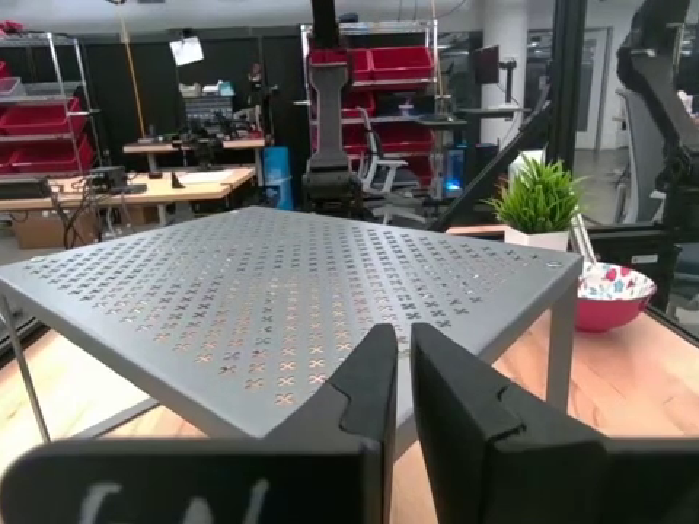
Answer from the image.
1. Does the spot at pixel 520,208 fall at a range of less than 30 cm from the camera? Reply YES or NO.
NO.
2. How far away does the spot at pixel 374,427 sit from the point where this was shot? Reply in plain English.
6.1 cm from the camera.
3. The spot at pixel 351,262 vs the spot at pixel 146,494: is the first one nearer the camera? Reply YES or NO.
NO.
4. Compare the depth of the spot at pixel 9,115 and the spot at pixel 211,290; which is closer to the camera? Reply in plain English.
Pretty sure it's the spot at pixel 211,290.
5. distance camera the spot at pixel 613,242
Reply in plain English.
77.1 cm from the camera.
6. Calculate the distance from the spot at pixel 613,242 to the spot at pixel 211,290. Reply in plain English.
approx 72.9 cm
